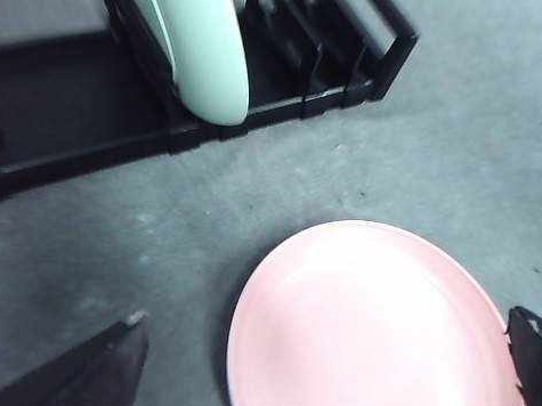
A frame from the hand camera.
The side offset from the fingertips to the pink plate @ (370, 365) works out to 3 cm to the right.
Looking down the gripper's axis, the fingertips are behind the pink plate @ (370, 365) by 19 cm.
